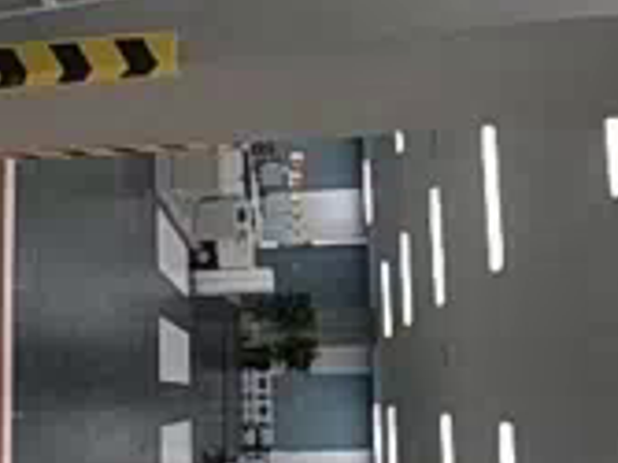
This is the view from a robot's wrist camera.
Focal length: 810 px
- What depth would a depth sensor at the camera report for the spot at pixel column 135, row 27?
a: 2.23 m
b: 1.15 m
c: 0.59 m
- a
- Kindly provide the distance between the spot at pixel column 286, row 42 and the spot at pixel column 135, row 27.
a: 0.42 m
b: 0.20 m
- a
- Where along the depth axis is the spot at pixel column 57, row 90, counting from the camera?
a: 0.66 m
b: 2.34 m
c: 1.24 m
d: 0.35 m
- b
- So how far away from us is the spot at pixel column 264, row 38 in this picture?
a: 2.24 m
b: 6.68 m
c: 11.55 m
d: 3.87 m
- a
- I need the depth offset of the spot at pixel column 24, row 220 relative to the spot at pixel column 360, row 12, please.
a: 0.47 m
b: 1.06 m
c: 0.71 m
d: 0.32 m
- b
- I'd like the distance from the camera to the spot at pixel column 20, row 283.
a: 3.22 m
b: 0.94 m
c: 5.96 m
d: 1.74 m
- a
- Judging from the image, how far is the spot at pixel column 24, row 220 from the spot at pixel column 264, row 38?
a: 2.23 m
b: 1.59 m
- b
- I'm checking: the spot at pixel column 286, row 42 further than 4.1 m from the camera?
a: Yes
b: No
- b
